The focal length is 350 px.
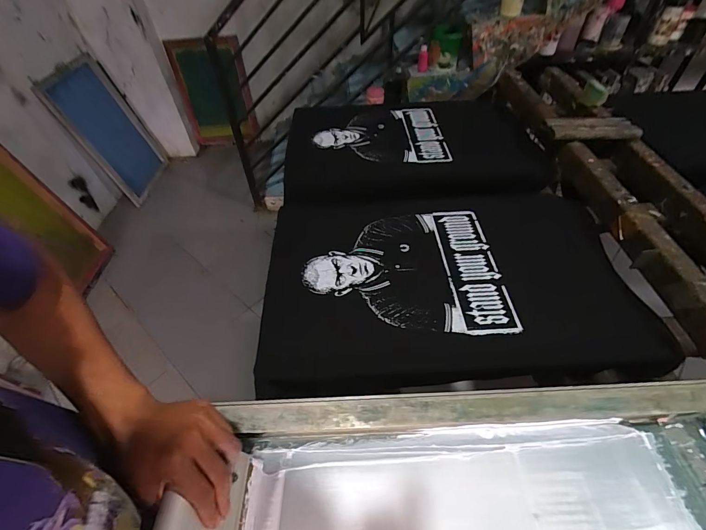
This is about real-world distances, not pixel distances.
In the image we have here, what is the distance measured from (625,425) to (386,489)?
0.320 m

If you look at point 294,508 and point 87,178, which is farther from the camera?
point 87,178

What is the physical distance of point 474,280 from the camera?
625 millimetres

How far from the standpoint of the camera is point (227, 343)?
181.9 cm

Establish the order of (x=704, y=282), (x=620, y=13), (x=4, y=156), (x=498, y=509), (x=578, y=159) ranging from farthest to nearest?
(x=620, y=13) > (x=4, y=156) > (x=578, y=159) > (x=704, y=282) > (x=498, y=509)

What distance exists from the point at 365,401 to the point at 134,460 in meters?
0.260

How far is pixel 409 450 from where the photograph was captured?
0.446 m

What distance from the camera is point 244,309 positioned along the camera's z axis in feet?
5.955

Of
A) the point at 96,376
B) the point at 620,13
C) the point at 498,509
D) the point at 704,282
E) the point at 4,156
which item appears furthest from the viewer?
the point at 620,13

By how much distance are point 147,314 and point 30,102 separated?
113.2cm

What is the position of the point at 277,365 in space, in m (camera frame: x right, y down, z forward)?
(-0.115, 0.153, 0.534)

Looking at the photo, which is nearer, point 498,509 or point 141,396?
point 141,396

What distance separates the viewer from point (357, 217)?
0.744 m

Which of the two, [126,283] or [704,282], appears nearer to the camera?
[704,282]

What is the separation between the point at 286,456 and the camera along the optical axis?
445mm

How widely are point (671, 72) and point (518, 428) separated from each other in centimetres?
257.3

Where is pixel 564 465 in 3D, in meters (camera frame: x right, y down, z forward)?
(0.258, 0.244, 0.431)

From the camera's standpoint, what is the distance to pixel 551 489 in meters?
0.413

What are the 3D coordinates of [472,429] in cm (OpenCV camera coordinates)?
(15.6, 21.3, 45.8)

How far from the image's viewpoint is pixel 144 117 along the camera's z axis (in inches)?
90.09

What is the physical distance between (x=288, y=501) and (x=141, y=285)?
6.306 ft

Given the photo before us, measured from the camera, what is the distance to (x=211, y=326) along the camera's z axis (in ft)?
6.061

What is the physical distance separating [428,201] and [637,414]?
0.490 metres
